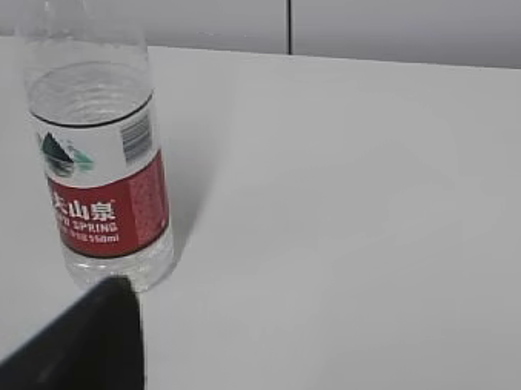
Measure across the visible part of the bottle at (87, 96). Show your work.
Physical size ≈ 6.2 cm
Endpoints: (26, 106), (152, 87)
Size in pixels = sqrt((152 - 26)^2 + (106 - 87)^2) = 127 px
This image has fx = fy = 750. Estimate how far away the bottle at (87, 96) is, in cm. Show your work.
Depth = focal length * physical size / size in pixels = 750 * 6.2 / 127 = 36.6 cm
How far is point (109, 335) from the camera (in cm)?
10.5
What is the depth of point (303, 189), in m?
0.540
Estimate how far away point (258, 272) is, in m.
0.473
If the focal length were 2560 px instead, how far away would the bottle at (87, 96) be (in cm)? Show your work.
Depth = focal length * physical size / size in pixels = 2560 * 6.2 / 127 = 125.0 cm
